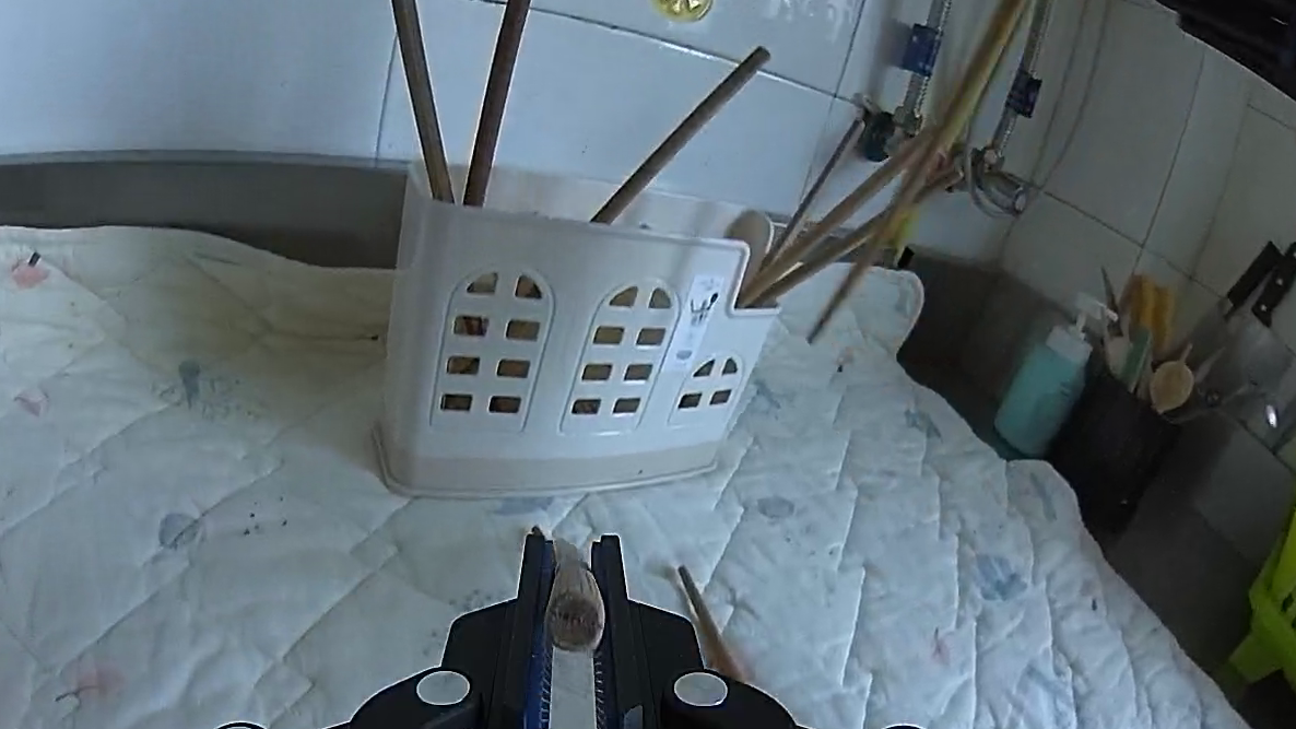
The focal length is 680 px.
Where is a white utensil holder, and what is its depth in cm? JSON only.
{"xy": [560, 352], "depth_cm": 29.4}
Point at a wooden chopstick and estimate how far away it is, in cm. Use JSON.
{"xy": [499, 80], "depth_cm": 21.9}
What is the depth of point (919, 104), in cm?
45.6
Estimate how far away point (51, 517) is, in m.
0.227
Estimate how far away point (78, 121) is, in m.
0.296
